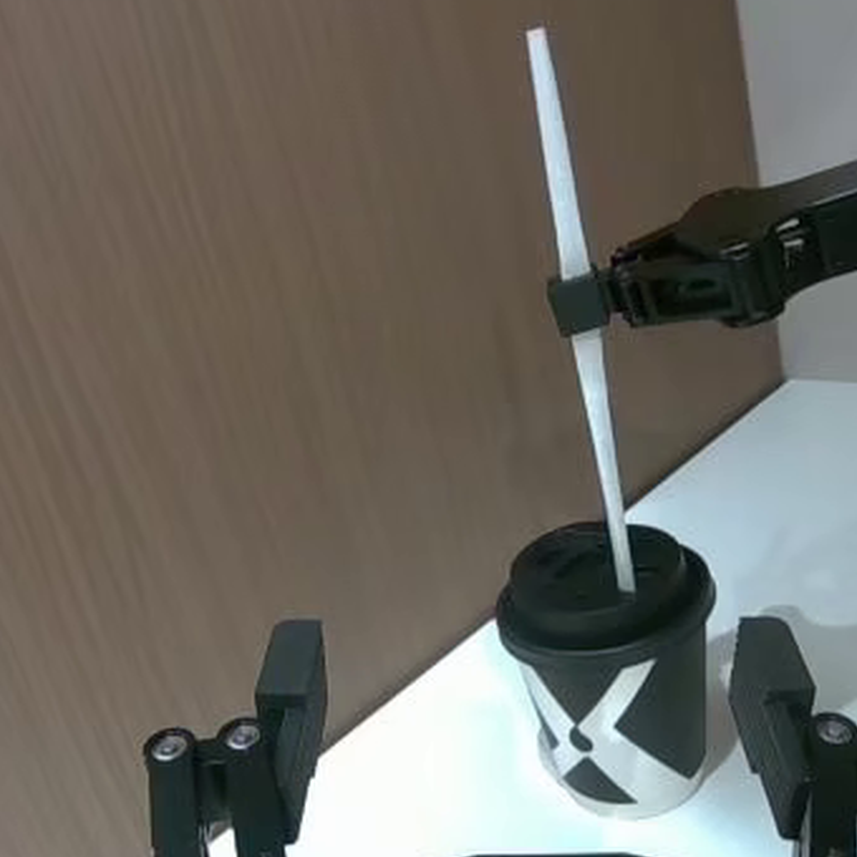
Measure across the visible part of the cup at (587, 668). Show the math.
Physical span ≈ 7.8 cm
Edges: (519, 664), (705, 676)
Apparent span = √((705 − 519)² + (676 − 664)²) = 186 px
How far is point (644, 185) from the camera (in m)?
0.68
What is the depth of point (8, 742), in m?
0.39
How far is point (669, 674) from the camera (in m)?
0.39
